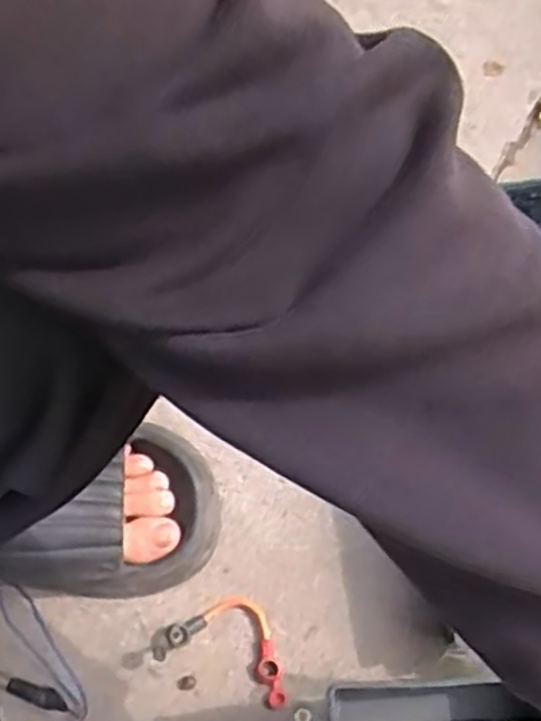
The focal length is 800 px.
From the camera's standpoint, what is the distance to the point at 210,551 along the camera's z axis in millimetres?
555

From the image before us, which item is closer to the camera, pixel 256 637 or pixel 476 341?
pixel 476 341

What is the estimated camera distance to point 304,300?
0.574 ft

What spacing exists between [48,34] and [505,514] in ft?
0.47

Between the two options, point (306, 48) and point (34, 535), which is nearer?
point (306, 48)

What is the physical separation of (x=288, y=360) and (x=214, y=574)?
1.346ft

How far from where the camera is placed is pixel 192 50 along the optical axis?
0.16 metres

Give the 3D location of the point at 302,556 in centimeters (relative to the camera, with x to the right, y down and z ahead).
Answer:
(2.3, 14.2, 56.3)

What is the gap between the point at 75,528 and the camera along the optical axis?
1.719 feet

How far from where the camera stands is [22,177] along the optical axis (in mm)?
164

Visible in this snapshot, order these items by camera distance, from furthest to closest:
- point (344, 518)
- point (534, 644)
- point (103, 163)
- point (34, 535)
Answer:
1. point (344, 518)
2. point (34, 535)
3. point (534, 644)
4. point (103, 163)

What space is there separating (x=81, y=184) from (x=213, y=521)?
1.380 feet

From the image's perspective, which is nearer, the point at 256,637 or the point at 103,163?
the point at 103,163

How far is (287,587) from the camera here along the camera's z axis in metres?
0.55

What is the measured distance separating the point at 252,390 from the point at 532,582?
8.3 centimetres

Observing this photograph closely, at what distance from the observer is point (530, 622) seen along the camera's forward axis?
0.661 ft

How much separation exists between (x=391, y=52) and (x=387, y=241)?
0.05 meters

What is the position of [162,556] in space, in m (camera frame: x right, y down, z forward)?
(-0.074, 0.136, 0.545)

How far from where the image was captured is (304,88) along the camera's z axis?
17.5 cm

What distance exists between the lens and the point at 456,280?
0.18 metres

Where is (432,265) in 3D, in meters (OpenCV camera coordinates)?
(0.036, -0.021, 0.178)

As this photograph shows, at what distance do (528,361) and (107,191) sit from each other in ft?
0.34

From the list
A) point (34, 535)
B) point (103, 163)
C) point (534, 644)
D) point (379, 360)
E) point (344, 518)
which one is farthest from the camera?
point (344, 518)
